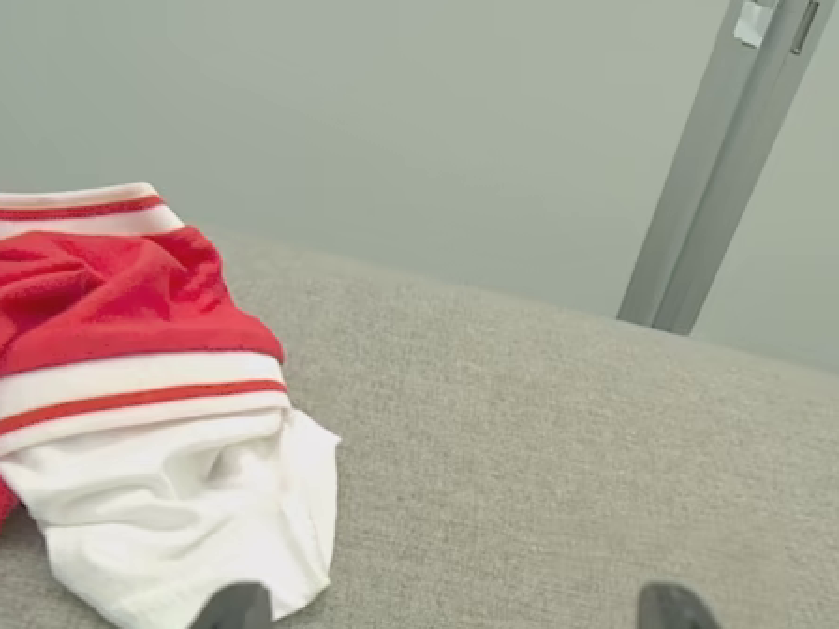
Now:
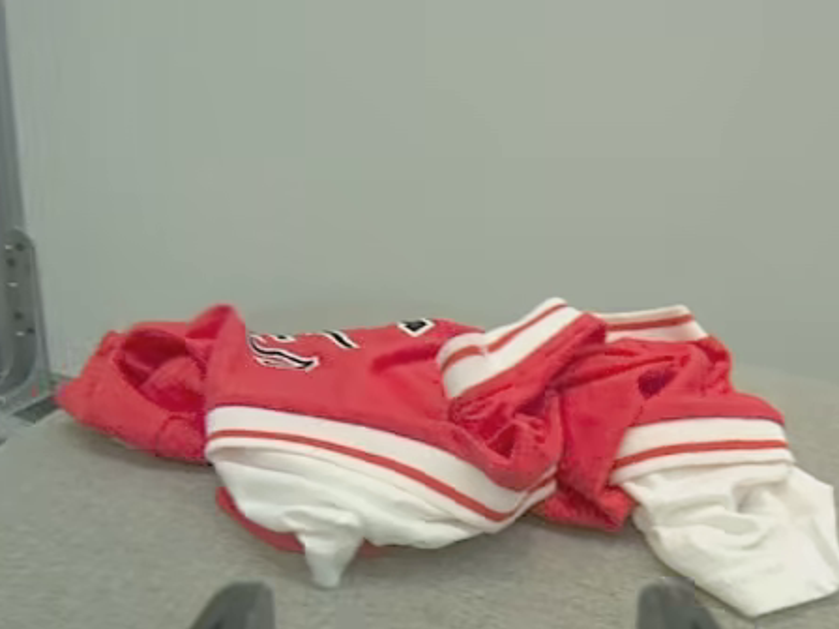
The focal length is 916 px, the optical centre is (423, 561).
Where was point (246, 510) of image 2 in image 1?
out of view
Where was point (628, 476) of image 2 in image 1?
[0, 452]
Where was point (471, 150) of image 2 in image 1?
out of view
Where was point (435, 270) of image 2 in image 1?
[15, 129]
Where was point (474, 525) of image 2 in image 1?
out of view
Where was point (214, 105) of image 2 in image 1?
out of view
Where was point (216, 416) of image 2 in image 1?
out of view
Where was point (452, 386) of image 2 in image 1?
out of view
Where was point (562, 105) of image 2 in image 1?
out of view
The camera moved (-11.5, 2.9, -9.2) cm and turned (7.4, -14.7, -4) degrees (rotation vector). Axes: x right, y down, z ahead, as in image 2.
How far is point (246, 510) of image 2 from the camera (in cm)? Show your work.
Same point in image 1: out of view, so can't triangulate
Depth by eye: about 30.8 cm
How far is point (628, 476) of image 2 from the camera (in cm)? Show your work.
Same point in image 1: (0, 452)
Lens distortion: small
Without the rotation = (0, 452) rotated by (-7.4, 14.7, 4) degrees = (266, 556)
Parallax in x = 266 - 628 = -362 px
Pixels from centre = 266 - 423 = -157 px
Depth = (focal length * move right - pixels from centre * move ahead) / parallax = (916 * (-11.5) - (-157) * (-9.2)) / (-362) = (-10534 - 1444.4) / (-362) = -11978.4 / (-362) = 33.1 cm
